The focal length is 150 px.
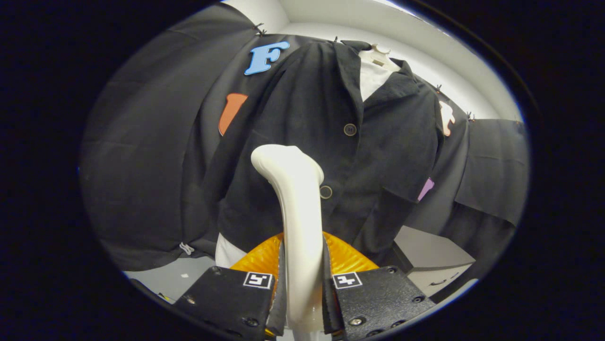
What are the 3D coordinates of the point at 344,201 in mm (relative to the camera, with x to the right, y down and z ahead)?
(62, 46, 245)

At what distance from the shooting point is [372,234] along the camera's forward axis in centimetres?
24.7

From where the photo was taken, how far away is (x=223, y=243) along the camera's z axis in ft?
0.884

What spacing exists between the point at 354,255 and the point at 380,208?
0.586ft

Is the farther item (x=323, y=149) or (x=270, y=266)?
(x=323, y=149)

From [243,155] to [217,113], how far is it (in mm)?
688

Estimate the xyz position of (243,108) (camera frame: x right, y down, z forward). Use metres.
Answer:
(-0.125, -0.154, 0.258)

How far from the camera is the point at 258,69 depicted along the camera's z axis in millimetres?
645

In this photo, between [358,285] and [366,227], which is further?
[366,227]

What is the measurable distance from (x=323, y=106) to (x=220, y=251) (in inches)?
15.81

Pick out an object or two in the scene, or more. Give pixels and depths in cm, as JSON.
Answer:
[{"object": "steamer", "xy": [295, 208], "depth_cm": 12.2}]

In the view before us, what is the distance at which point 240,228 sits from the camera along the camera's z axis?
257 millimetres

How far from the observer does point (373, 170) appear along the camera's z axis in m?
0.246

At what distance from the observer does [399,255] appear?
0.835 feet

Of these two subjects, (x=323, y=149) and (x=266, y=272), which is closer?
(x=266, y=272)

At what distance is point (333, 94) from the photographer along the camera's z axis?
0.231 metres

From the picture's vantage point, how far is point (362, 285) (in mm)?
53

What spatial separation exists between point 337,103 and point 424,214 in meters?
1.016
